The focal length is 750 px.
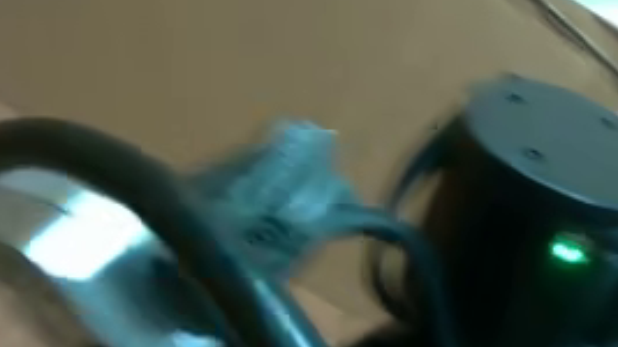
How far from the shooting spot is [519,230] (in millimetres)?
170

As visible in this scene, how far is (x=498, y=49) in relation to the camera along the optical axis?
759 mm

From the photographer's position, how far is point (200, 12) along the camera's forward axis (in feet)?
2.57

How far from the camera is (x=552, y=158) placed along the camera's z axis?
17.4cm

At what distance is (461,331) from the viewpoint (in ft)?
0.62

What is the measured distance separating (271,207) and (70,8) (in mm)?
715

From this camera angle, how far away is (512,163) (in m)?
0.17

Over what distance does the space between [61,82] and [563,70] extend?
0.52 metres

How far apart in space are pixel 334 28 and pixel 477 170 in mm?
616

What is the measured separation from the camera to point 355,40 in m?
0.77

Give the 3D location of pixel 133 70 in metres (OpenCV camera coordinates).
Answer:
(-0.173, -0.102, 0.822)

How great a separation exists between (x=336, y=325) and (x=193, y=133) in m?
0.28

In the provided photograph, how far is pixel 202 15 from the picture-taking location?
0.78 metres

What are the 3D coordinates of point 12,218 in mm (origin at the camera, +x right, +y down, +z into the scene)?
(-47, 8, 132)

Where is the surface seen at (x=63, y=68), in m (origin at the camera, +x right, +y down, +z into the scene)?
(-0.242, -0.104, 0.831)

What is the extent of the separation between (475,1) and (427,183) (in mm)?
588

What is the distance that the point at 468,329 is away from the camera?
188 mm
